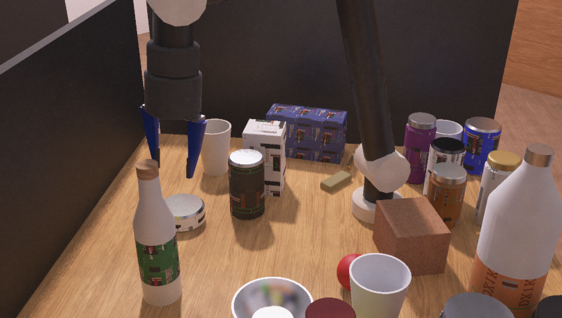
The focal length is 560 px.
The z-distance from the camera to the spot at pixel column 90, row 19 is 1019mm.
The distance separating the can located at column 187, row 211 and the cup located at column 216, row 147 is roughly 187mm.
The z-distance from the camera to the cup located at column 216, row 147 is 1150mm.
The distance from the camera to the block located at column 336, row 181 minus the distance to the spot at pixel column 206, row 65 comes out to -284mm.
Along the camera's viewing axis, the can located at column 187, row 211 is 1010mm out.
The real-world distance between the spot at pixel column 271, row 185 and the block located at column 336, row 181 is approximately 138mm.
